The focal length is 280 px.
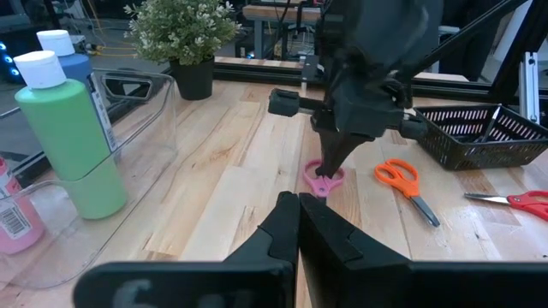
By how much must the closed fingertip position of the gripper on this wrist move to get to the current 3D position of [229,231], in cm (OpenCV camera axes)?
(-5.8, 5.9, 17.8)

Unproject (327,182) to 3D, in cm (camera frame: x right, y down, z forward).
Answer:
(6.5, 3.3, 35.1)

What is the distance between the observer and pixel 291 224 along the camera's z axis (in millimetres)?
76

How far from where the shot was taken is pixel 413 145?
0.436 meters

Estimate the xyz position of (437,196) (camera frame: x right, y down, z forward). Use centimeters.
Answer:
(20.0, 4.9, 34.1)

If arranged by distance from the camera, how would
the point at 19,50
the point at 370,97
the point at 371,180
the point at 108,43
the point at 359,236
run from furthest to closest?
the point at 108,43 → the point at 19,50 → the point at 371,180 → the point at 370,97 → the point at 359,236

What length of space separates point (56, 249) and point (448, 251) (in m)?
0.382

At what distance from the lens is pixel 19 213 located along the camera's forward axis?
23.9 cm

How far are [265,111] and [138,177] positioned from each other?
0.254 metres

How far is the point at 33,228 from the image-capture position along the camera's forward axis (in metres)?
0.256

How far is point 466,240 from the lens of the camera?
0.287 m

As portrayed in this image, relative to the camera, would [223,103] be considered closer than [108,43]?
Yes

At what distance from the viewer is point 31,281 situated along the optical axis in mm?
235

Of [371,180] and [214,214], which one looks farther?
[371,180]

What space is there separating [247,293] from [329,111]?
0.966 feet

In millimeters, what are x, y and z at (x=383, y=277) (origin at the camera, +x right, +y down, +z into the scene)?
(17, 19, 43)

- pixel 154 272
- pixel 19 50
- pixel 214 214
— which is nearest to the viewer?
pixel 154 272

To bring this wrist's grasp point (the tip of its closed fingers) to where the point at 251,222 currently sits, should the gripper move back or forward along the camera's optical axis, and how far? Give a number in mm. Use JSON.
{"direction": "forward", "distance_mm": 190}

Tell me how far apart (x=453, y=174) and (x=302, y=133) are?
224 mm

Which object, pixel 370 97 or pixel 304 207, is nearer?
pixel 304 207

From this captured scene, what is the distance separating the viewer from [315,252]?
79mm

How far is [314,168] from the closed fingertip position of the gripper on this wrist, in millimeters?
274

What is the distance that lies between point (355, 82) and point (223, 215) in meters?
0.194

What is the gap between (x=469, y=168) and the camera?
0.382m

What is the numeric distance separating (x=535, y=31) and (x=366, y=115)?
49.9cm

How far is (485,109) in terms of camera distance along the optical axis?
0.442 metres

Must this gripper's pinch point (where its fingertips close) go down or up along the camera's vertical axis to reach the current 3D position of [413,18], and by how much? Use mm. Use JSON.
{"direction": "up", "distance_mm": 123}
